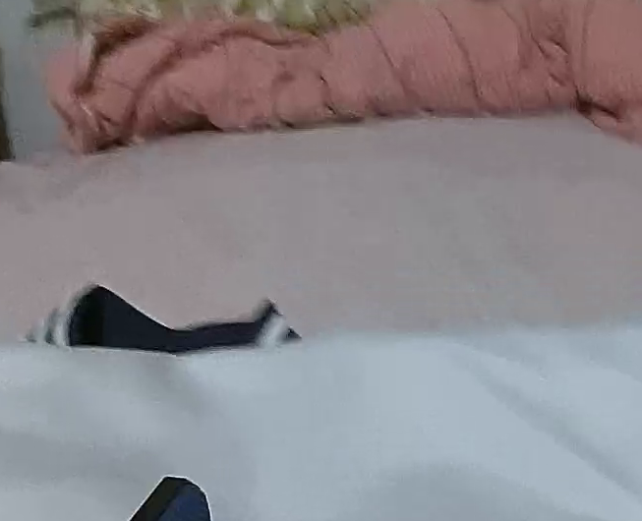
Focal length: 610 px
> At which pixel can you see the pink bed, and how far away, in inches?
<459, 235>, 17.7 inches
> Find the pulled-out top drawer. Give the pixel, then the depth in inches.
I can't tell, because I don't see any pulled-out top drawer.
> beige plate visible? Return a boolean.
False
